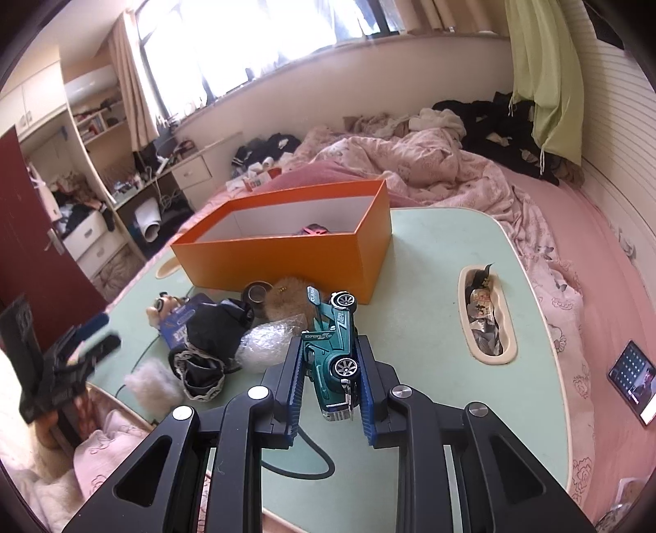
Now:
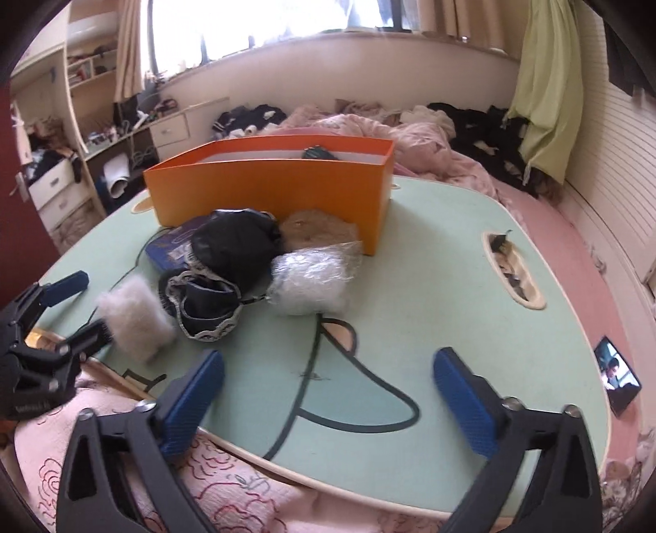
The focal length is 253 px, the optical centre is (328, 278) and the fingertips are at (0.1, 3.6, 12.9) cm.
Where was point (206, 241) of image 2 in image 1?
[195, 329]
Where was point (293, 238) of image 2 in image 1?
[270, 305]
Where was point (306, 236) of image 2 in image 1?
[278, 304]
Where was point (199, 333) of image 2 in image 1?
[196, 396]
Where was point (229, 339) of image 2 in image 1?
[217, 399]
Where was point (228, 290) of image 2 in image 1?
[213, 367]
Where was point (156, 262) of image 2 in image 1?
[166, 341]
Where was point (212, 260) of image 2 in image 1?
[200, 344]
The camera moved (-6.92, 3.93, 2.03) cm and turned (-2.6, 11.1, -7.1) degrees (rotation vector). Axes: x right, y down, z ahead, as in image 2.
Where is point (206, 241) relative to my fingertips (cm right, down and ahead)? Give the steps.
In image 1: (195, 329)
Lens distortion: too large to triangulate
Depth by eye: about 12.9 cm
Right of the camera: about -6.8 cm
Down from the camera: about -2.1 cm
Offset = (right, down, depth) - fingertips = (-6.8, -2.1, 12.9) - (0.1, 3.6, 12.9) = (-6.9, -5.7, 0.0) cm
Would closing now pinch that exact spot? no
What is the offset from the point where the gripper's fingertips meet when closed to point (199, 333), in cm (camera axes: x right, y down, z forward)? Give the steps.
In image 1: (196, 396)
Lens distortion: too large to triangulate
Depth by eye: about 11.1 cm
Right of the camera: about -6.4 cm
Down from the camera: about 2.7 cm
Offset = (right, down, depth) - fingertips = (-6.4, 2.7, 11.1) - (0.1, 3.6, 12.9) = (-6.5, -0.9, -1.8) cm
Would closing now pinch that exact spot? no
